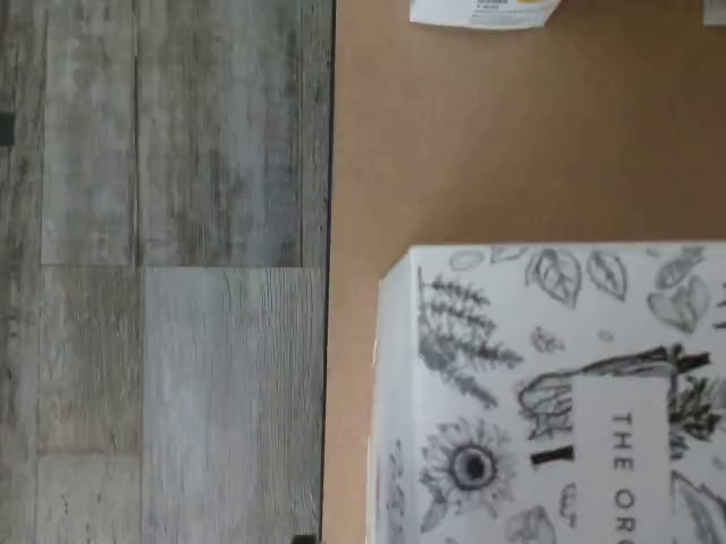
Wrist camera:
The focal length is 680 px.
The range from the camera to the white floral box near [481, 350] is 4.3 inches.
